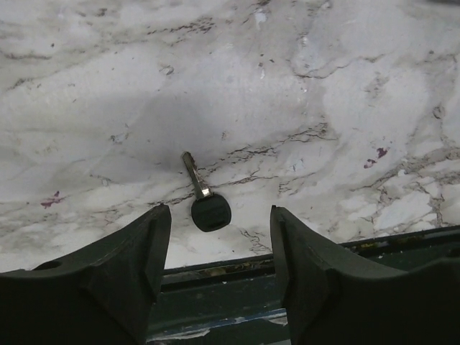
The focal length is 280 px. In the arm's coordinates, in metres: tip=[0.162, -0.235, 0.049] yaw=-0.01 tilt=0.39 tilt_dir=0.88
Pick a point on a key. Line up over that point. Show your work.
Key: at (211, 211)
Going straight down, the gripper lands at: (206, 173)
Gap right in the picture ~ 0.001 m
Gap up in the picture ~ -0.027 m
Picture right, in the arm's axes = (cos(yaw), sin(yaw)) = (cos(-0.01), sin(-0.01)) = (1.000, -0.010)
Picture up, in the arm's axes = (-sin(yaw), cos(yaw)) = (0.010, 1.000)
Move = gap right * picture right + gap up * picture up = 0.001 * (1.000, -0.010) + (-0.027) * (0.010, 1.000) = (0.001, -0.027) m
New position = tip + move = (0.162, -0.235) + (0.001, -0.027) = (0.163, -0.262) m
Distance to move = sqrt(0.001**2 + (-0.027)**2) = 0.027 m
Lined up already (within 0.02 m)? 0.027 >= 0.02, so no
